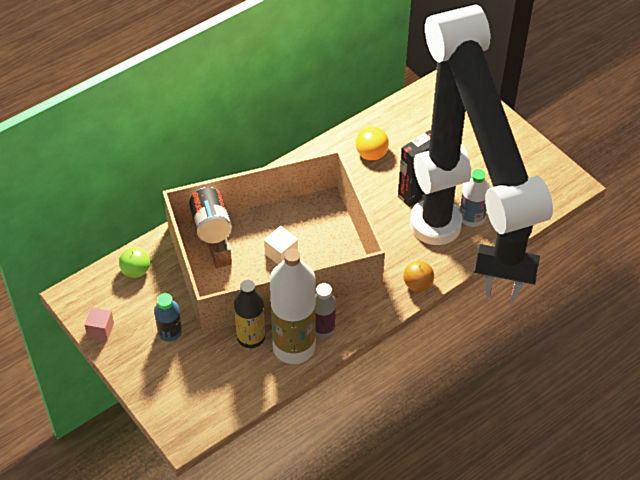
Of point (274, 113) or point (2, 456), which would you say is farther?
point (2, 456)

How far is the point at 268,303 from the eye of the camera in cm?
259.6

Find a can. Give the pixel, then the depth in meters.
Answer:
[210,215], 2.612 meters

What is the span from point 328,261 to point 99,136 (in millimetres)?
573

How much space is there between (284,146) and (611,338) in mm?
1170

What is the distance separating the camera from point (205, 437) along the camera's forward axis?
2.453 m

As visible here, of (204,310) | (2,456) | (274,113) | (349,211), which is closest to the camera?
(204,310)

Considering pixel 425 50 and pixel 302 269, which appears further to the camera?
pixel 425 50

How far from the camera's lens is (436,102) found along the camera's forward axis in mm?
2459

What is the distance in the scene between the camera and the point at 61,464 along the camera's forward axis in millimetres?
3400

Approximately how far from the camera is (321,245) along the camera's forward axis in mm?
2745

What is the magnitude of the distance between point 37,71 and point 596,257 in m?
1.998

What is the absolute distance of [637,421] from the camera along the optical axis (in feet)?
11.453

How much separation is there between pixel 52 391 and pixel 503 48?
1.695 metres

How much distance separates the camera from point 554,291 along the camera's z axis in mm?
3765

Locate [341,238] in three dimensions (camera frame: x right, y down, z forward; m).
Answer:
(0.047, -0.003, 2.757)

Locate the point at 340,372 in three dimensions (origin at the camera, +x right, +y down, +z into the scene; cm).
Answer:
(5.9, 38.0, 358.5)

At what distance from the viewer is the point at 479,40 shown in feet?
7.592
